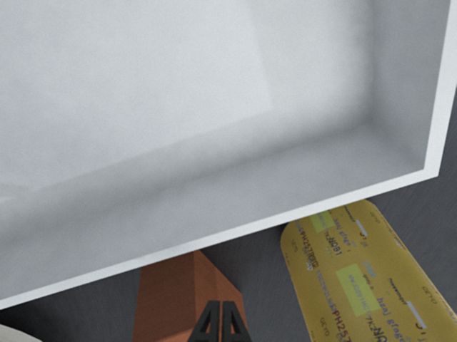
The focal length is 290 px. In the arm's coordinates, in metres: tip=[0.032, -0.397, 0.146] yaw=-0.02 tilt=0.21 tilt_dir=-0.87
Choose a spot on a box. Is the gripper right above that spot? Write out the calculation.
Box: pixel (179, 297)
Going straight down, the gripper lands at: (209, 192)
Error right in the picture ~ -0.021 m
Error up in the picture ~ -0.052 m
Picture right, in the arm's axes = (cos(yaw), sin(yaw)) = (cos(-0.02), sin(-0.02)) = (1.000, -0.020)
Picture up, in the arm's axes = (-sin(yaw), cos(yaw)) = (0.020, 1.000)
Move = error right * picture right + error up * picture up = -0.021 * (1.000, -0.020) + (-0.052) * (0.020, 1.000) = (-0.022, -0.052) m
Goal = tip + move = (0.032, -0.397) + (-0.022, -0.052) = (0.010, -0.449) m
Length of the move = sqrt((-0.022)**2 + (-0.052)**2) = 0.056 m
Lined up (within 0.02 m)? 0.056 >= 0.02, so no
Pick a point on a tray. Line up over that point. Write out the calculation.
Tray: pixel (204, 122)
Going straight down, the gripper lands at: (209, 192)
Error right in the picture ~ -0.002 m
Error up in the picture ~ 0.050 m
Picture right, in the arm's axes = (cos(yaw), sin(yaw)) = (cos(-0.02), sin(-0.02)) = (1.000, -0.020)
Picture up, in the arm's axes = (-sin(yaw), cos(yaw)) = (0.020, 1.000)
Move = error right * picture right + error up * picture up = -0.002 * (1.000, -0.020) + 0.050 * (0.020, 1.000) = (-0.001, 0.050) m
Goal = tip + move = (0.032, -0.397) + (-0.001, 0.050) = (0.031, -0.347) m
Length of the move = sqrt((-0.001)**2 + 0.050**2) = 0.050 m
Lined up before the move (within 0.02 m)? 0.050 >= 0.02, so no
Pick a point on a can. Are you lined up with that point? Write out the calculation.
Can: pixel (361, 280)
Going straight down, the gripper lands at: (209, 192)
Error right in the picture ~ 0.072 m
Error up in the picture ~ -0.010 m
Picture right, in the arm's axes = (cos(yaw), sin(yaw)) = (cos(-0.02), sin(-0.02)) = (1.000, -0.020)
Picture up, in the arm's axes = (-sin(yaw), cos(yaw)) = (0.020, 1.000)
Move = error right * picture right + error up * picture up = 0.072 * (1.000, -0.020) + (-0.010) * (0.020, 1.000) = (0.072, -0.011) m
Goal = tip + move = (0.032, -0.397) + (0.072, -0.011) = (0.104, -0.408) m
Length of the move = sqrt(0.072**2 + (-0.011)**2) = 0.073 m
Lined up (within 0.02 m)? 0.073 >= 0.02, so no
